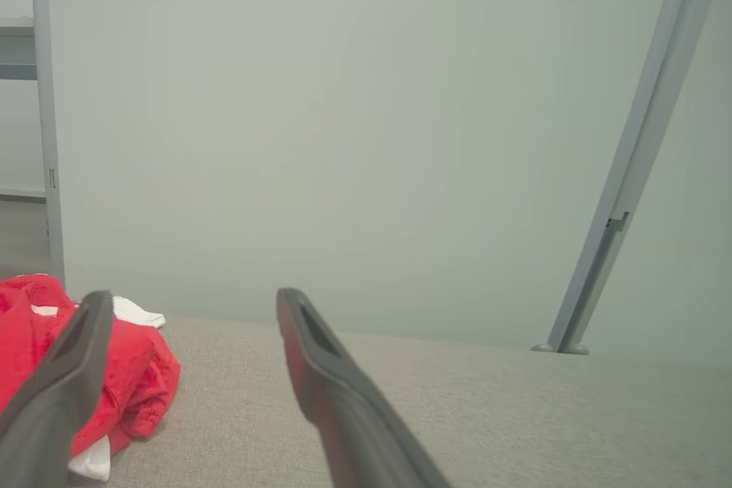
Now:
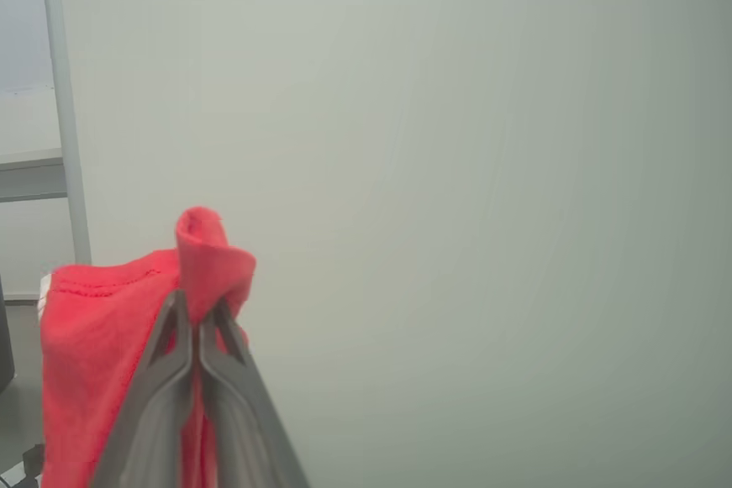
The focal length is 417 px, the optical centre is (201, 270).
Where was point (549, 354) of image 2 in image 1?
[406, 234]
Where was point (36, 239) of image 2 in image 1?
out of view
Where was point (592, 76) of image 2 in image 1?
[471, 16]
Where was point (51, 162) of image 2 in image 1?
[22, 32]
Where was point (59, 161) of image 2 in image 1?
[30, 32]
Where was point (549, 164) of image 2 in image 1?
[428, 84]
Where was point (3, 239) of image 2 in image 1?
out of view
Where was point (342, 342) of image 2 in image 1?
[257, 213]
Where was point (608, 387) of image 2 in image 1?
[445, 263]
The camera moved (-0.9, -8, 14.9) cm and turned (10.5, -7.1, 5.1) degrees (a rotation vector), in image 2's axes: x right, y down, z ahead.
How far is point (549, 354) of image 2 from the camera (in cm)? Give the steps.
Match in image 1: (406, 234)
Lens distortion: too large to triangulate
Depth ≈ 52.0 cm
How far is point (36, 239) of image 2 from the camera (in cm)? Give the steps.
Match in image 1: out of view, so can't triangulate
Depth ≈ 277.4 cm
